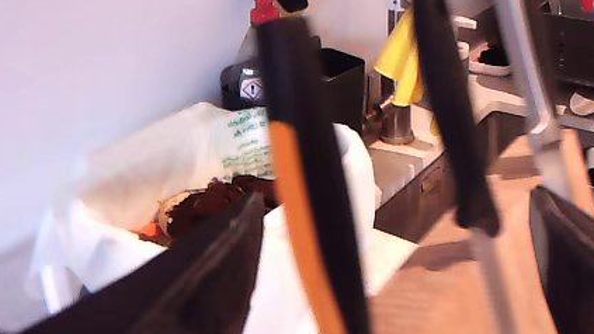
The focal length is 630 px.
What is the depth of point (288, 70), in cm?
17.1
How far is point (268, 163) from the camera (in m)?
0.625
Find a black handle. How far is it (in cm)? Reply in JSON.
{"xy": [440, 62], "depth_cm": 26.4}
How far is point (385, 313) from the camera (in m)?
0.240
